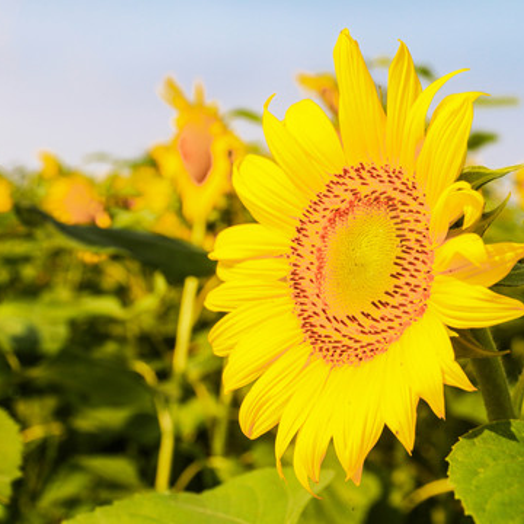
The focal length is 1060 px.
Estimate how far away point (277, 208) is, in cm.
47.7
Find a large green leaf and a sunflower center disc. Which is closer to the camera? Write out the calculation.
Large green leaf: at (134, 246), depth ~ 61.4 cm
Sunflower center disc: at (361, 264), depth ~ 46.4 cm
Depths: 46.4 < 61.4
Closer to the camera: sunflower center disc
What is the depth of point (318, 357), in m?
0.462
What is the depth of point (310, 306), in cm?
47.5
